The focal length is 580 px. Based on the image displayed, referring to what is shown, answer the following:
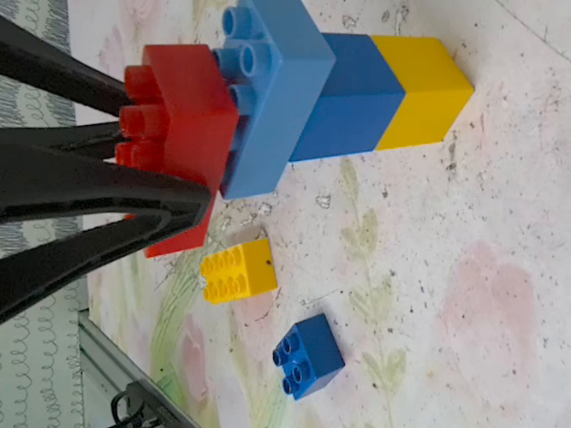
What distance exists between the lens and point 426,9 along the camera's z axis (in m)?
0.247

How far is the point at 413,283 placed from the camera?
285 mm

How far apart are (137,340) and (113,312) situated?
0.252 feet

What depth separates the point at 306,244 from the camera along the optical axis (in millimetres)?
366

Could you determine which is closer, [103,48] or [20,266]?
[20,266]

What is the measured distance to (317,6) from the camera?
32.2cm

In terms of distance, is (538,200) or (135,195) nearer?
(135,195)

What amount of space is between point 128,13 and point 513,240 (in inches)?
18.44

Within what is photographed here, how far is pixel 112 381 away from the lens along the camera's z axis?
76.3cm

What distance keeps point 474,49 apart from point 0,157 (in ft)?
0.530

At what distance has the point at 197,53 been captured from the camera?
0.198m

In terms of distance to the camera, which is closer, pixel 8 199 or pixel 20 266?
pixel 8 199

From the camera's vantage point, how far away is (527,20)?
0.654 ft

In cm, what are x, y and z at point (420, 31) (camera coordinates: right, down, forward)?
(6.1, -7.8, 25.2)

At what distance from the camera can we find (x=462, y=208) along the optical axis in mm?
246

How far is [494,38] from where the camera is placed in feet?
0.705

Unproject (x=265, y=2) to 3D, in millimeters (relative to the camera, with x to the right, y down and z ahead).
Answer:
(-5, -62, 185)

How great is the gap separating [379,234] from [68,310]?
0.648m

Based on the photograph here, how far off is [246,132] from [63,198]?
0.052m

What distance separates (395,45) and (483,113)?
4.5cm

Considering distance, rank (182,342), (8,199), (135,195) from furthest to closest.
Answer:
(182,342)
(135,195)
(8,199)

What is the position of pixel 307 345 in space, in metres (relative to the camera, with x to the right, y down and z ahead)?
(0.017, 0.067, 0.346)

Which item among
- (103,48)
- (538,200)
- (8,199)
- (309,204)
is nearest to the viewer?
(8,199)
